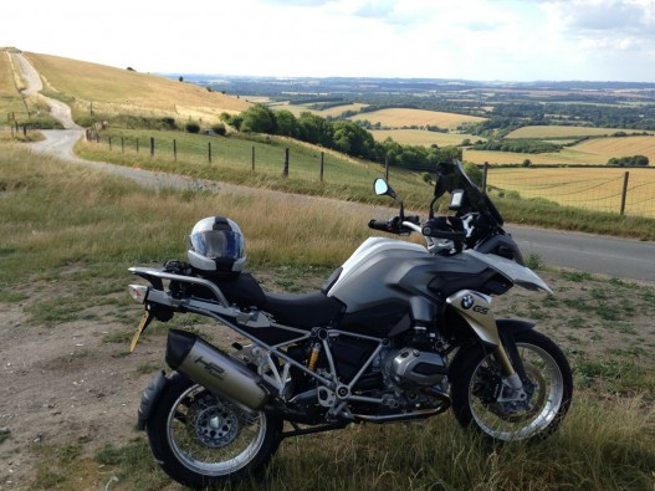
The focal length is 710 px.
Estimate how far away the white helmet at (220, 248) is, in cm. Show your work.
Opposite edges: (187, 246), (245, 246)
Physical size: about 29.1 cm
Size in the image = 245 - 187 = 58 px
Depth = focal length * physical size / size in the image = 710 * 29.1 / 58 = 356.2 cm
